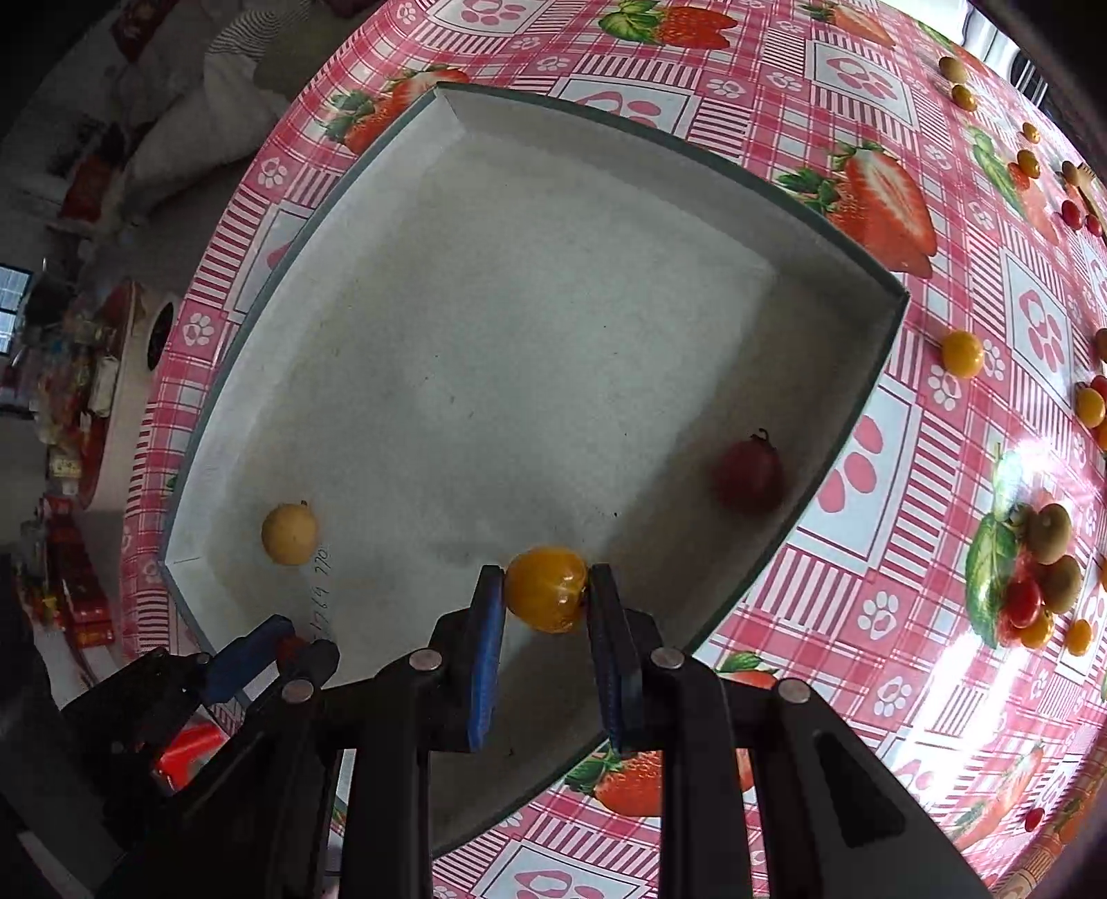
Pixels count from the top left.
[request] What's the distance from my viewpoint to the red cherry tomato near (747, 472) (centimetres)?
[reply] Roughly 11.6 cm from the viewpoint.
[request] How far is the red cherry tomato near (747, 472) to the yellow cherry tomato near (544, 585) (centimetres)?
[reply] ~6.7 cm
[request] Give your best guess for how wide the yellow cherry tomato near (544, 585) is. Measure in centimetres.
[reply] About 2.1 cm across.
